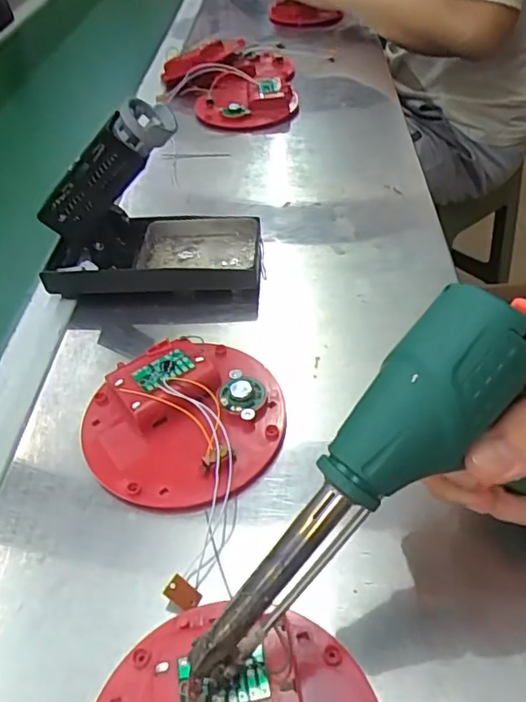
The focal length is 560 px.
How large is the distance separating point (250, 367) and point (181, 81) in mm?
547

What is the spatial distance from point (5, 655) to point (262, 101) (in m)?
0.620

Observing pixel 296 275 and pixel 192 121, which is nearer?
pixel 296 275

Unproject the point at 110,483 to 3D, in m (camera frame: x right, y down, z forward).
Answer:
(-0.086, 0.075, 0.316)

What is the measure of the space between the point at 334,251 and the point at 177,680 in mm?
339

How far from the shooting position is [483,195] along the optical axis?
100.9 centimetres

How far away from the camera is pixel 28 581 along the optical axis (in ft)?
0.936

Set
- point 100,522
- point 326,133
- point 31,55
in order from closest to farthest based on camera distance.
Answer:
point 100,522 → point 326,133 → point 31,55

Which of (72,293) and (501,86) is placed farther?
(501,86)

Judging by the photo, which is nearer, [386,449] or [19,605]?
[386,449]

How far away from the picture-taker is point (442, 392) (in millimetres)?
187

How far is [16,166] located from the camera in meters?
1.770

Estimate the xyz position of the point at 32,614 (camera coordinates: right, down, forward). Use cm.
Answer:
(-11.2, 12.8, 27.3)

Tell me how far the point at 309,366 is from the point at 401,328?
2.84 inches

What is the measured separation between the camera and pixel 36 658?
259 mm

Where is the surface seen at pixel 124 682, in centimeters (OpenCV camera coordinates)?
(-6.0, 14.4, 24.3)

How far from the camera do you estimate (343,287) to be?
434 mm

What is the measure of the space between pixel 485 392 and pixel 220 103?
620mm

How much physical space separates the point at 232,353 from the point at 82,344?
11.4 cm

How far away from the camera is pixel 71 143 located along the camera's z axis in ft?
5.920

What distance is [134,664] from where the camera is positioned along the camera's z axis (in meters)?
0.246

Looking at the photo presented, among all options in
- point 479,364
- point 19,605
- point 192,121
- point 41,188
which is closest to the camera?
point 479,364

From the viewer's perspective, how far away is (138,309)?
1.478ft
